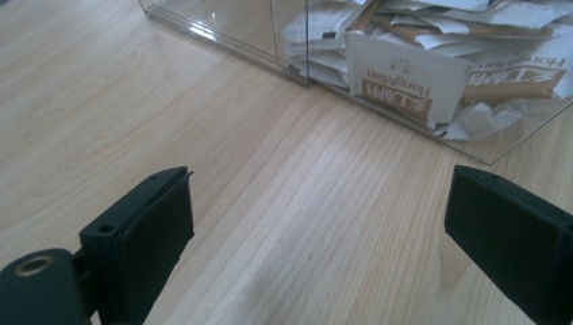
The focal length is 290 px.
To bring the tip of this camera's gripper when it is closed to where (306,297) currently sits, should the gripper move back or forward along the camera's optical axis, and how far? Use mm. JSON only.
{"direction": "forward", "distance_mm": 34}

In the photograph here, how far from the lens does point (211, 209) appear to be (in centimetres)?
17.5

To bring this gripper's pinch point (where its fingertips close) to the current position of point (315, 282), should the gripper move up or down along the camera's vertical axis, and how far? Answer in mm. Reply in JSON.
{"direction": "down", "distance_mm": 54}

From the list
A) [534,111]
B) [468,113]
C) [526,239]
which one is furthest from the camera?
[468,113]

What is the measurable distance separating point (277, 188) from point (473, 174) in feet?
0.371

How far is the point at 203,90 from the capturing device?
22.5 centimetres

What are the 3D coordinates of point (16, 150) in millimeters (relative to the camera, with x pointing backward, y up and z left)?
(-206, 8, 191)

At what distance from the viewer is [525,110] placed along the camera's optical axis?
0.144 metres

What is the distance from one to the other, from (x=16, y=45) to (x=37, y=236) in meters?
0.204

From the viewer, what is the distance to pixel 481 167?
0.178 m

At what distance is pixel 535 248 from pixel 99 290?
0.310 ft

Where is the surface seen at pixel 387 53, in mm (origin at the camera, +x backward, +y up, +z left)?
(-160, 60, -55)

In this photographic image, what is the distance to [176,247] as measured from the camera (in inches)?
3.27

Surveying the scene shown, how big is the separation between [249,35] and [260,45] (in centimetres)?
1.6

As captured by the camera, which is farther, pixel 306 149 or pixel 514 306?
pixel 306 149

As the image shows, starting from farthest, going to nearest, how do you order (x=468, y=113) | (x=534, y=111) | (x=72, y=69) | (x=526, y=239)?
1. (x=72, y=69)
2. (x=468, y=113)
3. (x=534, y=111)
4. (x=526, y=239)

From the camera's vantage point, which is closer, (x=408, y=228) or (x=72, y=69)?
(x=408, y=228)

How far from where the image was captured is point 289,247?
161 mm

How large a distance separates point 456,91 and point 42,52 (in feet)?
1.090

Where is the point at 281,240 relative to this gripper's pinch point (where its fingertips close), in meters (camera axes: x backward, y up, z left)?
(-0.049, -0.036, 0.012)

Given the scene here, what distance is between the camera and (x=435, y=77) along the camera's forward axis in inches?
6.09

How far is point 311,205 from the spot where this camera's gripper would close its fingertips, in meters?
0.062

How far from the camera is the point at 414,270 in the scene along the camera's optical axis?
0.496ft

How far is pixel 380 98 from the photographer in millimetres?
187

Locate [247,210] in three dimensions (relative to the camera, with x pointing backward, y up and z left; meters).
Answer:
(-0.173, -0.028, 0.023)

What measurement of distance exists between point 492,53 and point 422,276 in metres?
0.125

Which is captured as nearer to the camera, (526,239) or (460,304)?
(526,239)
